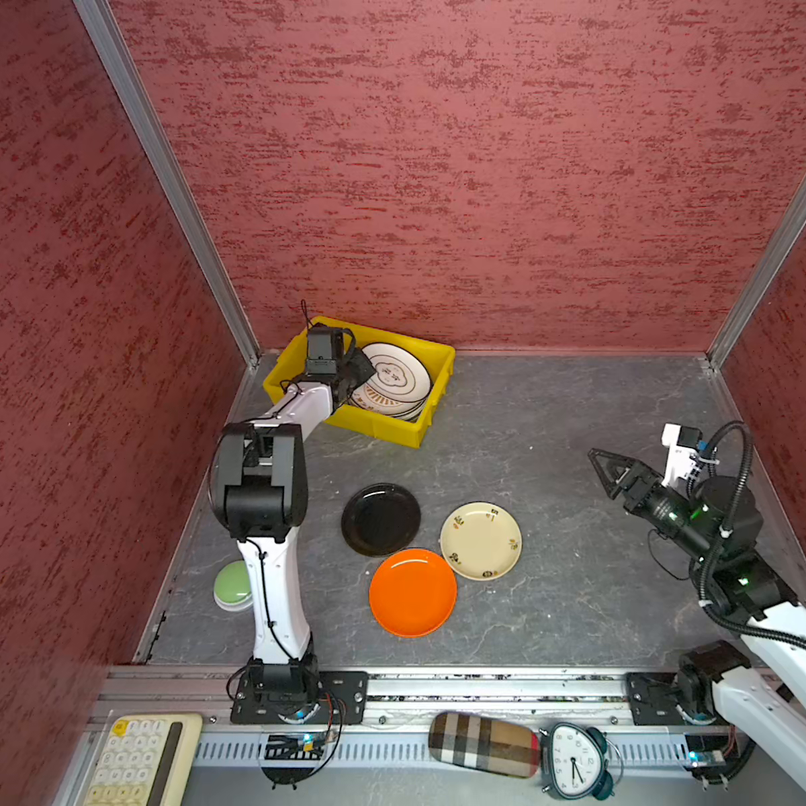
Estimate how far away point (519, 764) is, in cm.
67.6
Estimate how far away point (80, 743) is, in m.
0.718
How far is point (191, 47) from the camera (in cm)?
77.2
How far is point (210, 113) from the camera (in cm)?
84.9
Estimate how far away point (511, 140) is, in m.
0.871
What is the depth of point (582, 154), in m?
0.891
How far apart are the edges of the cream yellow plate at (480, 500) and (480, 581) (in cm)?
15.3
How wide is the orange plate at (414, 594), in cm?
15.2
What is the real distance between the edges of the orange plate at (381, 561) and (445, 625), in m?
0.156
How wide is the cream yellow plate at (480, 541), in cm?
15.8
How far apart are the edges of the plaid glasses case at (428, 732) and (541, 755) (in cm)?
16.3
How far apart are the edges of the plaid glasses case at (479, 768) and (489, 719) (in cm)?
6.0
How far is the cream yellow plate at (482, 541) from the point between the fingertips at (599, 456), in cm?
29.9
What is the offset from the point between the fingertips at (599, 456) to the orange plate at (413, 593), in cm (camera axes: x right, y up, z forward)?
-29.8, -25.0, 9.6
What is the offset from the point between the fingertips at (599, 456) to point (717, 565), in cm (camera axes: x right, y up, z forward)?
9.1, -11.0, -17.3
